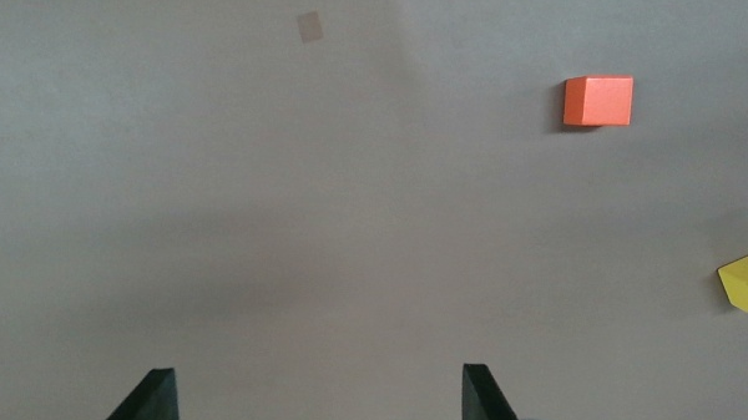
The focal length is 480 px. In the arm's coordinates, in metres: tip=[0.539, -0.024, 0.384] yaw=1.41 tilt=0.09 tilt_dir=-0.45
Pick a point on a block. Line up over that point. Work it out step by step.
Block: at (596, 99)
Where the gripper would land: (353, 186)
Gap right in the image ≈ 0.249 m
Gap up in the image ≈ 0.093 m
Image right, in the arm's axes = (cos(yaw), sin(yaw)) = (cos(1.41), sin(1.41)) = (0.160, 0.987)
Image up, in the arm's axes = (-sin(yaw), cos(yaw)) = (-0.987, 0.160)
Move = gap right · image right + gap up · image up = 0.249 · (0.160, 0.987) + 0.093 · (-0.987, 0.160) = (-0.052, 0.261) m
Goal = tip + move = (0.539, -0.024) + (-0.052, 0.261) = (0.487, 0.237) m
Length of the move = √((-0.052)² + 0.261²) = 0.266 m
Lined up already (within 0.02 m)? 0.266 ≥ 0.02, so no
